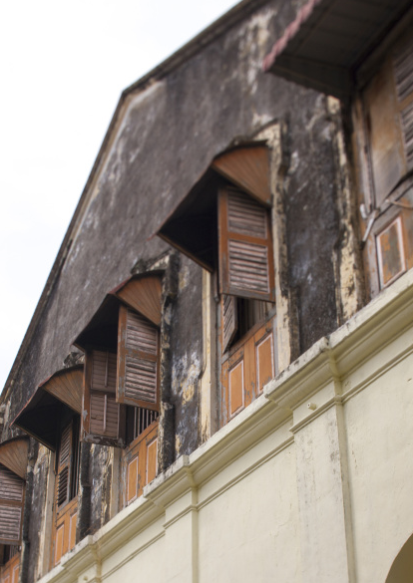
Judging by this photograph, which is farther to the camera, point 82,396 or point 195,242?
point 82,396

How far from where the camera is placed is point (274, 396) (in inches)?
263

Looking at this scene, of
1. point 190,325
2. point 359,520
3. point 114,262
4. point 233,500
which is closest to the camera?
point 359,520

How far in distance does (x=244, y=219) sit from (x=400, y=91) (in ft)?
5.63

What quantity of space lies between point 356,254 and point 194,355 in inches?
96.0

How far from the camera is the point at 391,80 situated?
685 cm

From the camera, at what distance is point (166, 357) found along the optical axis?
9.14 meters

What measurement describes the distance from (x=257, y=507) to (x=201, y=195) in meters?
2.69

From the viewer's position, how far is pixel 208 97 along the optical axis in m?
9.54

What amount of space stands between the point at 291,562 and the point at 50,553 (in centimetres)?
560

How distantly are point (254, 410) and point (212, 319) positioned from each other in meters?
1.73

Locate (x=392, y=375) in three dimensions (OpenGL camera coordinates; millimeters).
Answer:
(1094, -493, -5792)

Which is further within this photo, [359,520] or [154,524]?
[154,524]

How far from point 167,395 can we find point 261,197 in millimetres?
2146

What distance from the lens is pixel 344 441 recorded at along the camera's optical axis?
6036 millimetres

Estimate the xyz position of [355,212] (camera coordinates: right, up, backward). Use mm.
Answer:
(1040, 550, -6876)

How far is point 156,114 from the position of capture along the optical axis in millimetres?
10898

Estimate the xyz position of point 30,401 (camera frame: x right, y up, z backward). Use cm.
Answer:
(-196, -122, -1090)

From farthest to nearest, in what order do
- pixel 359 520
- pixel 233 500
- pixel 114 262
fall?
pixel 114 262 → pixel 233 500 → pixel 359 520

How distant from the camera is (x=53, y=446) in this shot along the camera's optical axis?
11.7 meters

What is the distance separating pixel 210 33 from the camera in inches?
379

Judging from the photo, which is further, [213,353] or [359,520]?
[213,353]

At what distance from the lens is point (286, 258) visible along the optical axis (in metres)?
7.52
